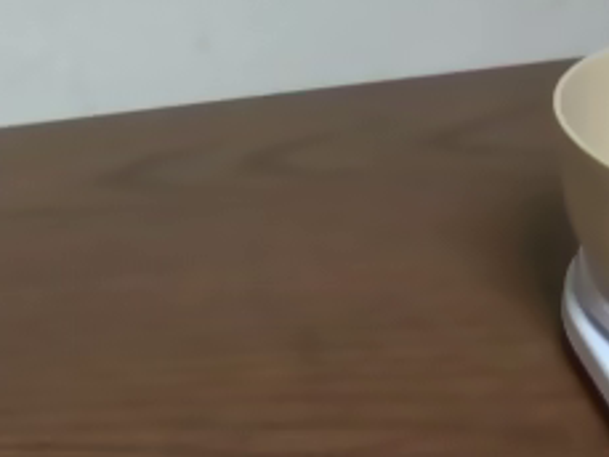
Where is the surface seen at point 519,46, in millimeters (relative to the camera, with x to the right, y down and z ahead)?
(148, -128, 632)

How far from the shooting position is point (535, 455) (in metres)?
0.319

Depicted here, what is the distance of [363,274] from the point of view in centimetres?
41.9

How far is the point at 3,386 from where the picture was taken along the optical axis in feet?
1.178

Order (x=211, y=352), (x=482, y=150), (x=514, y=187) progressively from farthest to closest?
(x=482, y=150), (x=514, y=187), (x=211, y=352)

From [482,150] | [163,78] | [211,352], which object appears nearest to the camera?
[211,352]

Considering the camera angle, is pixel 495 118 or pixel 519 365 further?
pixel 495 118

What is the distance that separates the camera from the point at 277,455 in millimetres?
322

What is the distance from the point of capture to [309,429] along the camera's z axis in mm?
333

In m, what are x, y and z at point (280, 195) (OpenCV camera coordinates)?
(-0.015, -0.019, 0.490)

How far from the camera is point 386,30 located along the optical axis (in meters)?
0.609

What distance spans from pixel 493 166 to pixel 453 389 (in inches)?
7.45

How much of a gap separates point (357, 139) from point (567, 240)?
0.155 meters

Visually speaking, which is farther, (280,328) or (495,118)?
(495,118)

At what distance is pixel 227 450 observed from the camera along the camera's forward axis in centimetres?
32.5

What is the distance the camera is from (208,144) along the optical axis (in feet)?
1.802

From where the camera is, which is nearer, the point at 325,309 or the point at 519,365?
the point at 519,365

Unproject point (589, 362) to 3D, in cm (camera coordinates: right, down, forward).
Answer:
(10.4, 5.0, 33.7)

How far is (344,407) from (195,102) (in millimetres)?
326

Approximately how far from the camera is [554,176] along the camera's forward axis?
0.492m

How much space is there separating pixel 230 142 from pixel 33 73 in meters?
0.152

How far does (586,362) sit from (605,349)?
12 millimetres

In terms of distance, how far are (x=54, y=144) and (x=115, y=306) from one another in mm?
200
